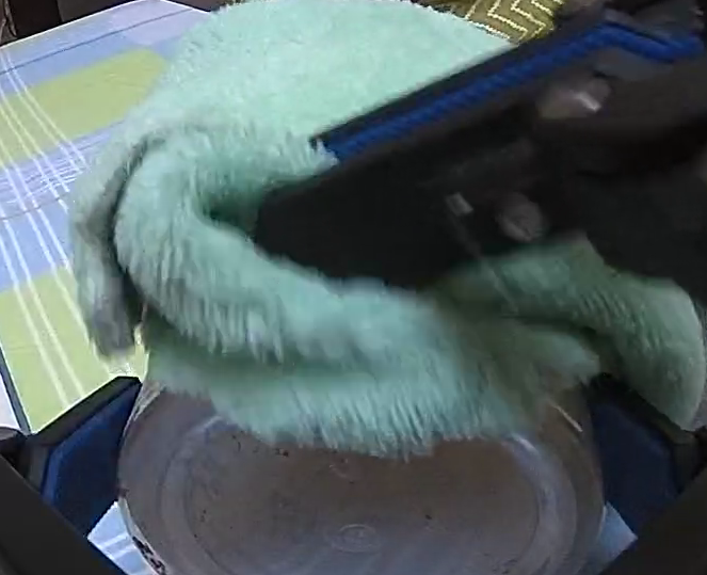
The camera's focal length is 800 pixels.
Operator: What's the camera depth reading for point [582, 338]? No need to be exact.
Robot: 11 centimetres
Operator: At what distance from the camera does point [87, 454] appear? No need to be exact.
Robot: 12 centimetres
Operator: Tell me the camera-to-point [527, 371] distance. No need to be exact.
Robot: 11 centimetres
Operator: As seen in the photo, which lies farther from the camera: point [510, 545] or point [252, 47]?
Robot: point [252, 47]
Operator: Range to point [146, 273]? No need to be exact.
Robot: 10 centimetres
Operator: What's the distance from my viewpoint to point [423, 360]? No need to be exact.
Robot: 11 centimetres
